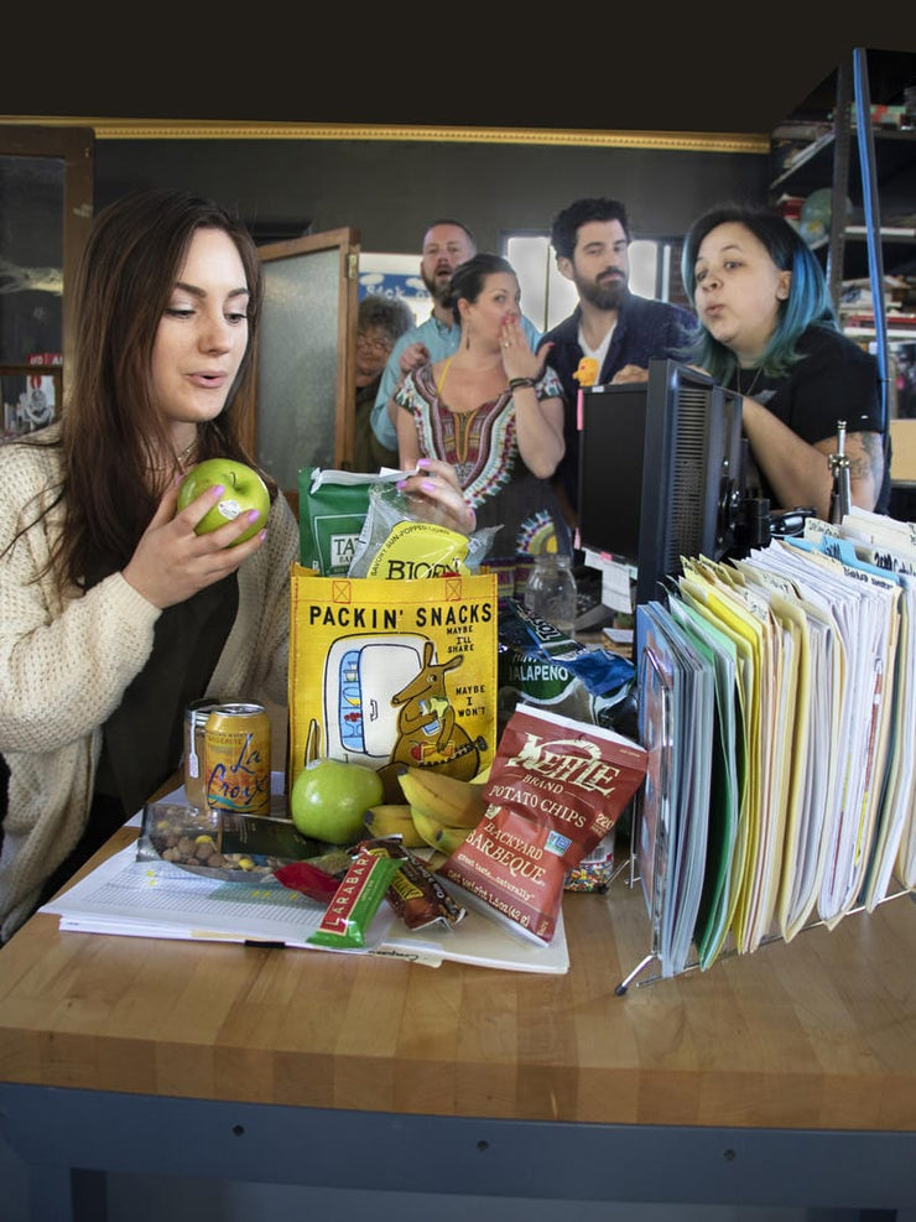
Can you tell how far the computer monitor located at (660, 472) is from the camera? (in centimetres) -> 179.2
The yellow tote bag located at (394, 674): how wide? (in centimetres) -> 22.3
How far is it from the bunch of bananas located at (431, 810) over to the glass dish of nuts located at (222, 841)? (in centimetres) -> 21.2
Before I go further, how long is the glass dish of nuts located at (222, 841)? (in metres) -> 0.188
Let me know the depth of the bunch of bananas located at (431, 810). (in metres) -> 1.557
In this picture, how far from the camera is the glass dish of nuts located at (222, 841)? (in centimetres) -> 153.6
